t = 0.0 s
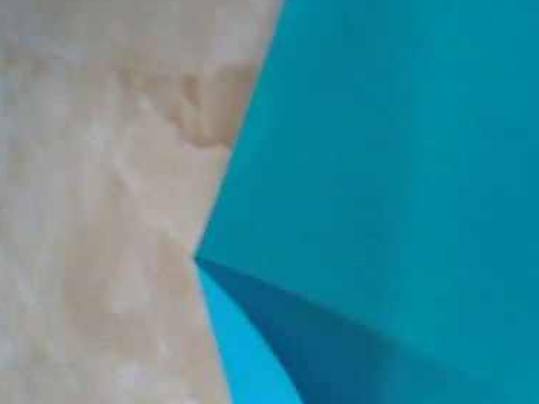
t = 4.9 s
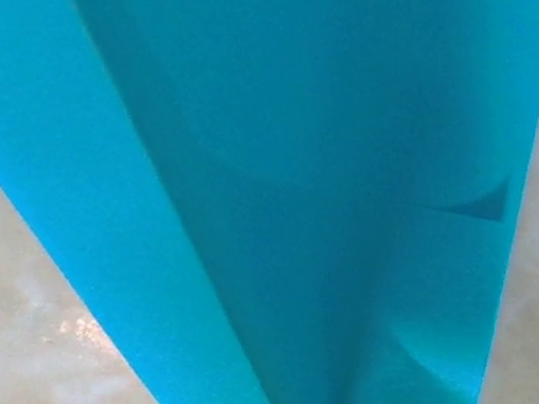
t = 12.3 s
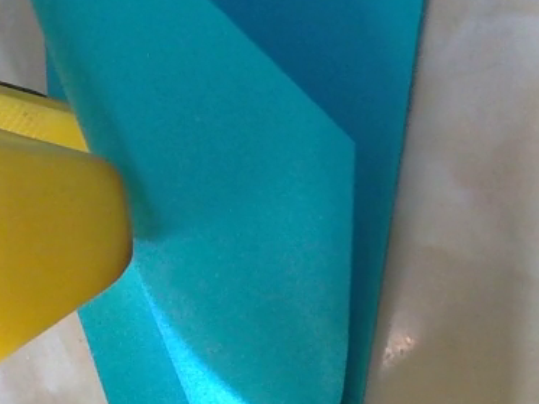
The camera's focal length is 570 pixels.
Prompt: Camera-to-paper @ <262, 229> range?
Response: Around 89 mm

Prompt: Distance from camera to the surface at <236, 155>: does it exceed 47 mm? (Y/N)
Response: Y

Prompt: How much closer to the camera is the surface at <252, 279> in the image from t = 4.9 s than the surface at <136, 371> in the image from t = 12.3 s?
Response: 30 mm

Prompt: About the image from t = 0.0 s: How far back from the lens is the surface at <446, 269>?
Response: Around 116 mm

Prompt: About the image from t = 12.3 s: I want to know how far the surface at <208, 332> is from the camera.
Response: Around 102 mm

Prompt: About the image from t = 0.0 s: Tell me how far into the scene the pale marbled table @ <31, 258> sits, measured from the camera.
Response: Around 248 mm

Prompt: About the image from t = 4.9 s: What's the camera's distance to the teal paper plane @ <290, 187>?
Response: Around 92 mm

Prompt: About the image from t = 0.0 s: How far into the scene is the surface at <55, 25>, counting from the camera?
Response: Around 243 mm

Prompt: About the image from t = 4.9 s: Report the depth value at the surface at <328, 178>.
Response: Around 89 mm

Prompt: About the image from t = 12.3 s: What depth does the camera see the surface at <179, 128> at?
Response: Around 95 mm

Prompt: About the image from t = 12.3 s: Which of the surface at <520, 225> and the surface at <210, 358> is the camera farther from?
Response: The surface at <210, 358>

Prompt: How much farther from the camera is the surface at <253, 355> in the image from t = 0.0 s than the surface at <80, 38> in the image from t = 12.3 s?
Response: 47 mm

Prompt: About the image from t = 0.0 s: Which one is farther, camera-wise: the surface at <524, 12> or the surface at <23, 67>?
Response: The surface at <23, 67>

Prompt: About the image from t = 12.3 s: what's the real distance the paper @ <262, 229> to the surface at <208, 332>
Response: Around 26 mm

